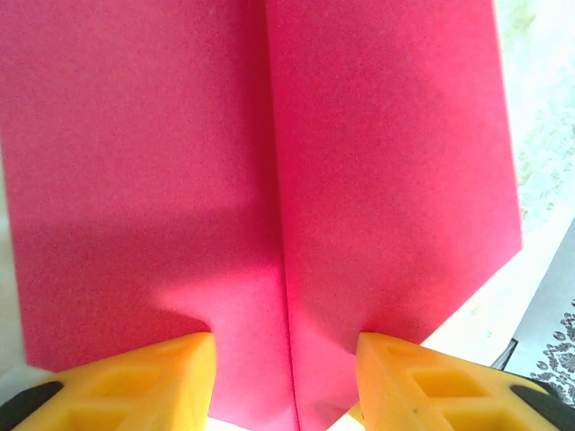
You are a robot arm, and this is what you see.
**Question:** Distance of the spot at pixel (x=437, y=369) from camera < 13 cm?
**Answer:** Yes.

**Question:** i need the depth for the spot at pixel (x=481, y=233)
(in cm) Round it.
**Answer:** 8 cm.

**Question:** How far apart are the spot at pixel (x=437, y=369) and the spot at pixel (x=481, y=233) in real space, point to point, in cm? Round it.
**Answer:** 3 cm.

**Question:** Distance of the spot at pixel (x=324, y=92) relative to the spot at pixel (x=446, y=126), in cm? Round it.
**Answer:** 3 cm.

